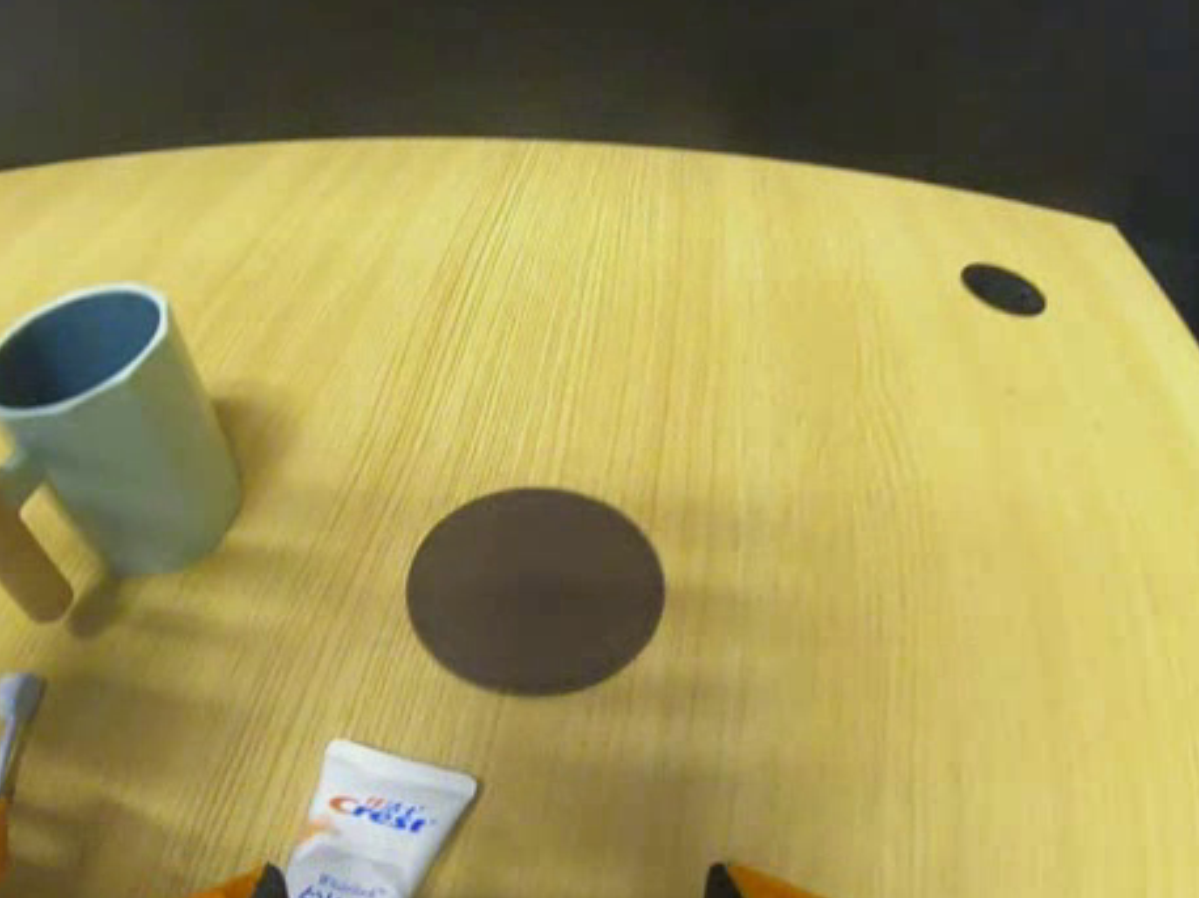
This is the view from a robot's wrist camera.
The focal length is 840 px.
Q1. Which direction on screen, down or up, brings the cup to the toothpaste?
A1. down

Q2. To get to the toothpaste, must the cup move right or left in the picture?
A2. right

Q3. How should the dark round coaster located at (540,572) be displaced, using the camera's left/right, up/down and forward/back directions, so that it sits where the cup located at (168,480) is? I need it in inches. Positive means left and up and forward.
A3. 4.8, 1.3, -0.6

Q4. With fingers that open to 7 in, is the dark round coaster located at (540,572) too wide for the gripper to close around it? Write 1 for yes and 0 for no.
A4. 0

